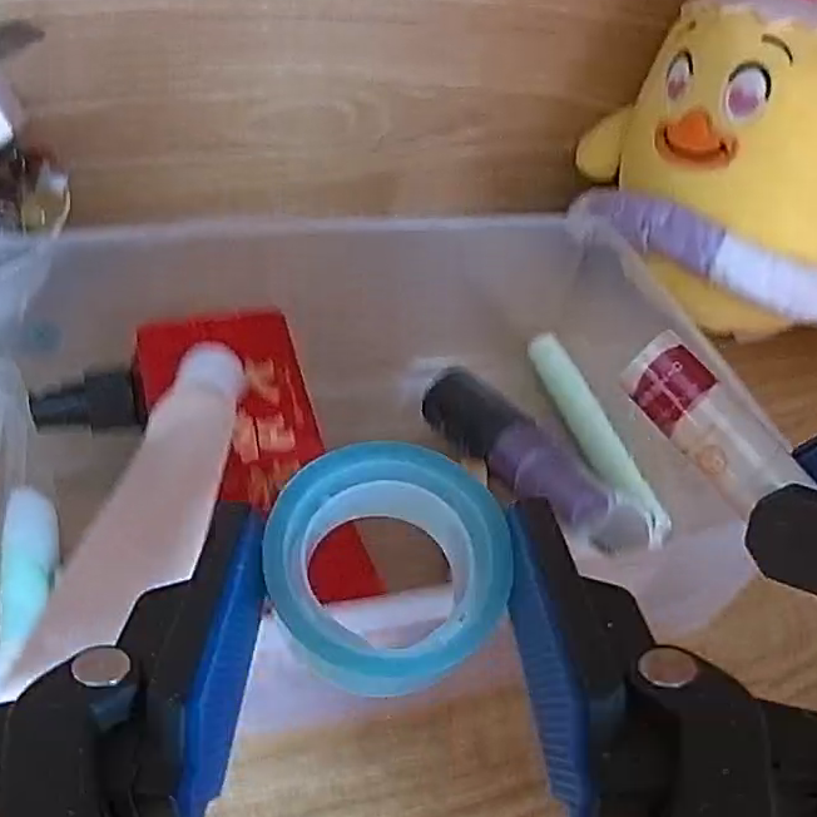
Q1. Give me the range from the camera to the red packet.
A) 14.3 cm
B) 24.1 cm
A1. B

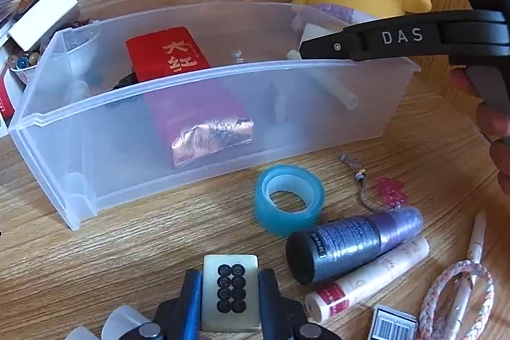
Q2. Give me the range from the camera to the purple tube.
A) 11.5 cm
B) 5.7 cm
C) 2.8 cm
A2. A

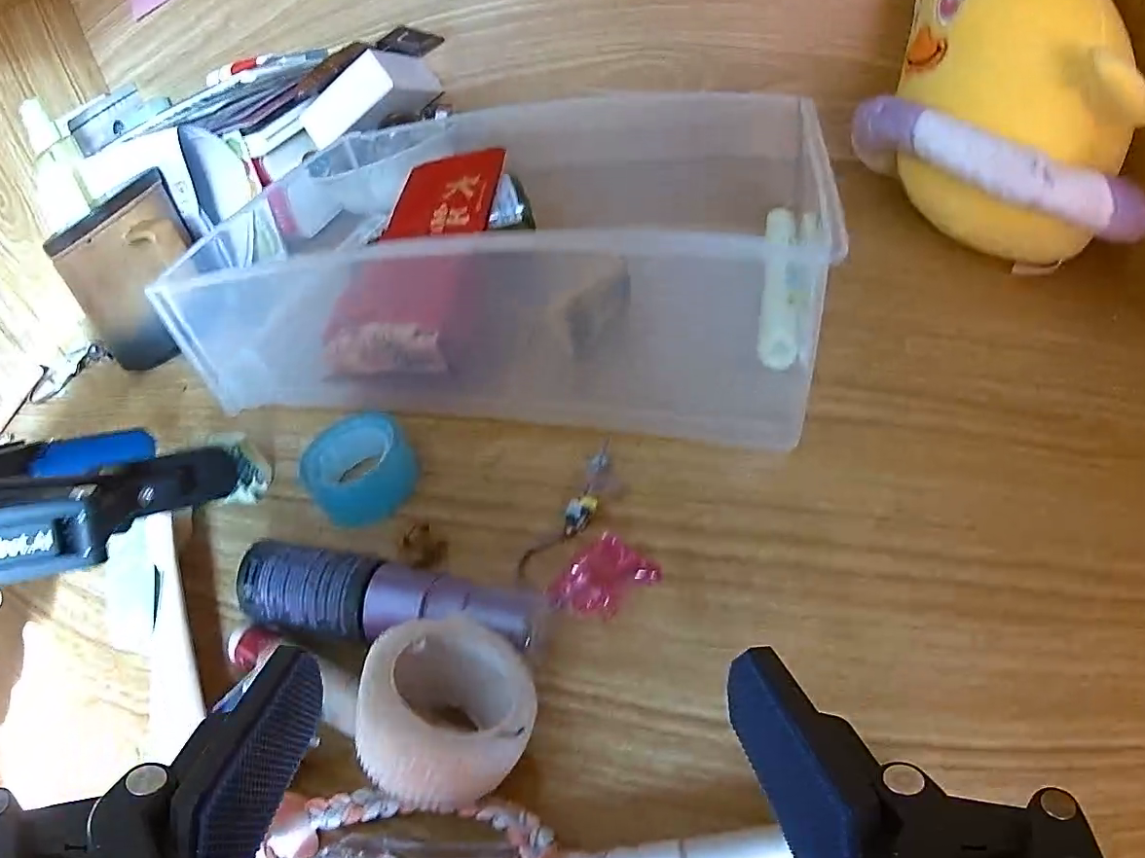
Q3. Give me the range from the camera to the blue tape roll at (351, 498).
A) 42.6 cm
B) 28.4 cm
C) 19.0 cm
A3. C

